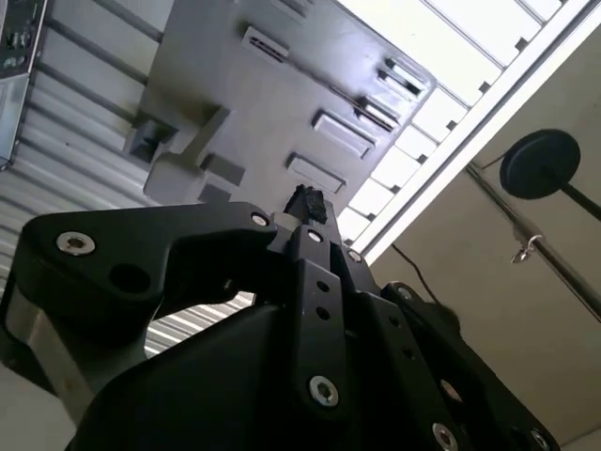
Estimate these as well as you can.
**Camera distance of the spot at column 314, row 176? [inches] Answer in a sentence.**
I'd say 14.0 inches.

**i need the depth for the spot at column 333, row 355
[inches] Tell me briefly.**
Roughly 2.8 inches.

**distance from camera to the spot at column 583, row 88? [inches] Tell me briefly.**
About 40.8 inches.

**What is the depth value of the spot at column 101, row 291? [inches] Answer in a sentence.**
Its depth is about 2.5 inches.

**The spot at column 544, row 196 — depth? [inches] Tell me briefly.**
Close to 47.9 inches.

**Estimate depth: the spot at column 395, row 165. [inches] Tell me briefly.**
Close to 14.3 inches.

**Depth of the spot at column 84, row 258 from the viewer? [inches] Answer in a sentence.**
It's roughly 2.6 inches from the lens.

